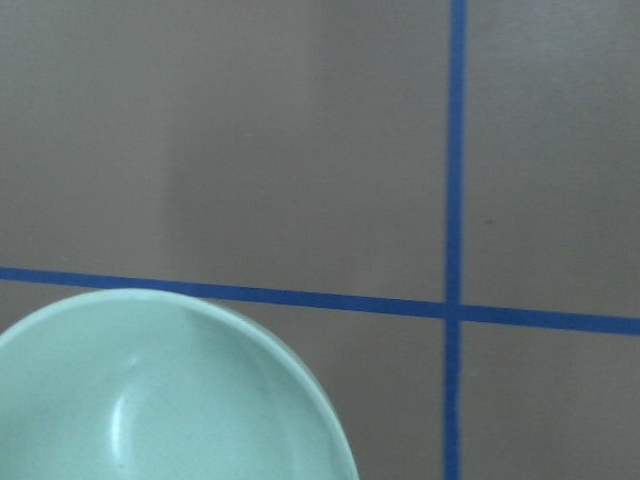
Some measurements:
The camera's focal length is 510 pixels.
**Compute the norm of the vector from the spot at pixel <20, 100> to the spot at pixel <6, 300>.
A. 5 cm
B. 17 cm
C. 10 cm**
B

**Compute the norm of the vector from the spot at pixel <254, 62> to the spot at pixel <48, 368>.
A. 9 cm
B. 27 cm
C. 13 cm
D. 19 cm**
B

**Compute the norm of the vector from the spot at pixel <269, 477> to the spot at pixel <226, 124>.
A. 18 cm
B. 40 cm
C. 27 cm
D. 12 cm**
C

